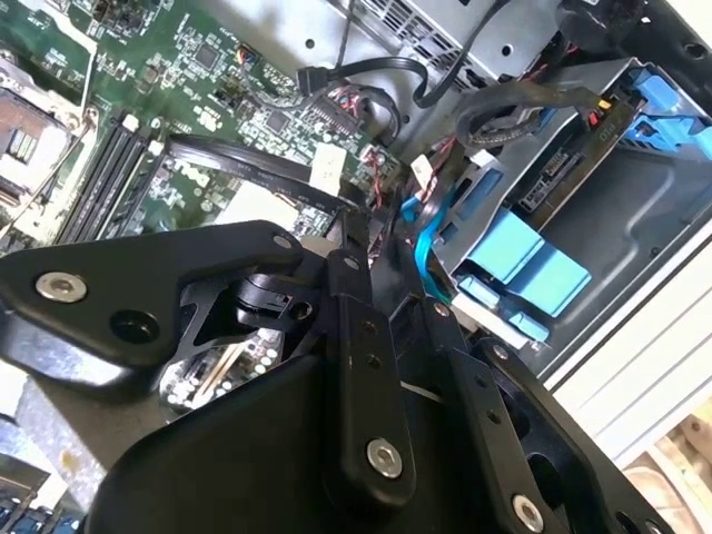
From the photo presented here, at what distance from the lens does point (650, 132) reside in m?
0.207

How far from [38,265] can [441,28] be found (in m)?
0.205

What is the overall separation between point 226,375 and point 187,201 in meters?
0.144

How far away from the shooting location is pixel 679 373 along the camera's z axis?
16.07 inches

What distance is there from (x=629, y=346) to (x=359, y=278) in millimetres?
380

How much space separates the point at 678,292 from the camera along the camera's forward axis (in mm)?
376

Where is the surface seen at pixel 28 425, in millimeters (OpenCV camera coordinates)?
(-50, 24, 66)

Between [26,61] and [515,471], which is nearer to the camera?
[515,471]

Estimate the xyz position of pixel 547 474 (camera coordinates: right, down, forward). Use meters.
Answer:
(0.040, 0.044, 0.091)

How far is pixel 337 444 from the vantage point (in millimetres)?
65

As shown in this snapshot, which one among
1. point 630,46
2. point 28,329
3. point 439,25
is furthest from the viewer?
point 439,25

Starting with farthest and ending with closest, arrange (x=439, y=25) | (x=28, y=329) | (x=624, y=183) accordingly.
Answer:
1. (x=624, y=183)
2. (x=439, y=25)
3. (x=28, y=329)

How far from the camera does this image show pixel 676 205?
0.662ft

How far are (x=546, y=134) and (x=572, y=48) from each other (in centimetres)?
5.3

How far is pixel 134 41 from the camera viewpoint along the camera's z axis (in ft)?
0.910

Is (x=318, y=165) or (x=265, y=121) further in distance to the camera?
(x=265, y=121)

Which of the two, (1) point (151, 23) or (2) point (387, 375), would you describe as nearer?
(2) point (387, 375)

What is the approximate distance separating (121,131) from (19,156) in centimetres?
7.8

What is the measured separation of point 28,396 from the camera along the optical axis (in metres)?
0.065

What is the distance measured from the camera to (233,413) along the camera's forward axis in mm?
68

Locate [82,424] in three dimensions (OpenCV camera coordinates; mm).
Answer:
(-38, 22, 61)

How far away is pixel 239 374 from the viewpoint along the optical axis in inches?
14.31

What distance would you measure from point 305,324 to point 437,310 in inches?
1.45
